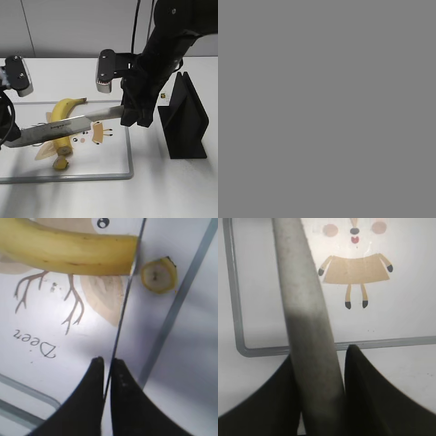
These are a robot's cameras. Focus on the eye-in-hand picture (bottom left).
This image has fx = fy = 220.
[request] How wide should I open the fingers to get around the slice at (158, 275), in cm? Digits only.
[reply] 3.4
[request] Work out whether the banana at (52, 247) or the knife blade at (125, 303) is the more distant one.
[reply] knife blade
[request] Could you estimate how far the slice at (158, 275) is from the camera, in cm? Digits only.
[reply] 21.1
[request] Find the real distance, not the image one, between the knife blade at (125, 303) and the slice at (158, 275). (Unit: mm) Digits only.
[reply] 41
